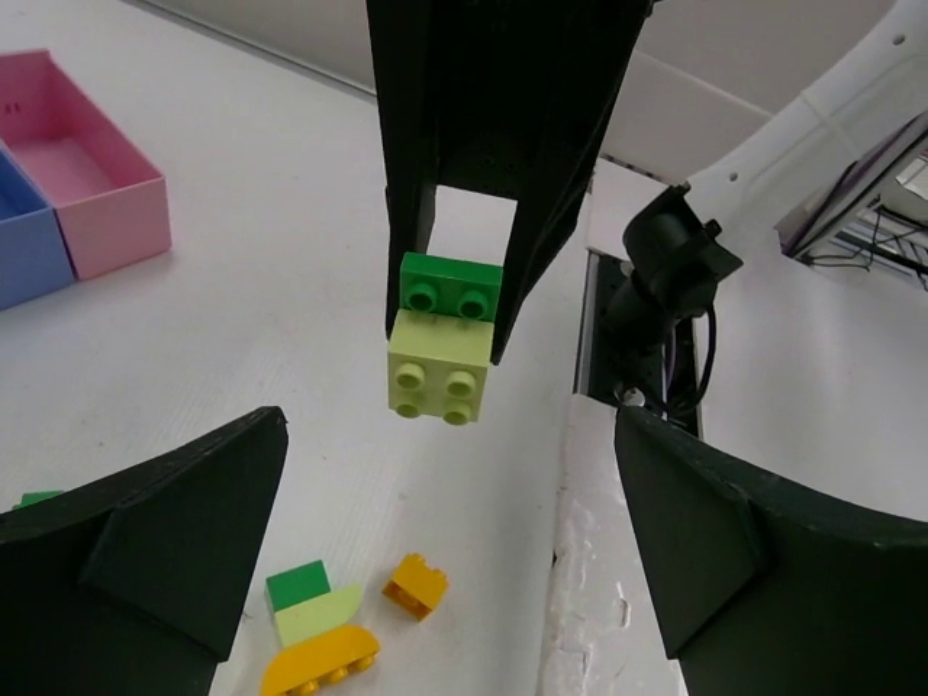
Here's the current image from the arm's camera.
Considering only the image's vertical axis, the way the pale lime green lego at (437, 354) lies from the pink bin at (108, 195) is down.
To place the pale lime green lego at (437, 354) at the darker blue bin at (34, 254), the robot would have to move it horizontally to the left in the image.
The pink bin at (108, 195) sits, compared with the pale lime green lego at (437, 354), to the left in the photo.
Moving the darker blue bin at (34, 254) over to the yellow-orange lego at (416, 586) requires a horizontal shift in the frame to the right.
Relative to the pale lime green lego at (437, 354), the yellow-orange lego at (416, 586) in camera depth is farther.
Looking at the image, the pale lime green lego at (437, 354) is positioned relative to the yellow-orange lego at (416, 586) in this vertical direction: up.
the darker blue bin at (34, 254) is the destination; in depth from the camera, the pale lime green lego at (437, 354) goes farther
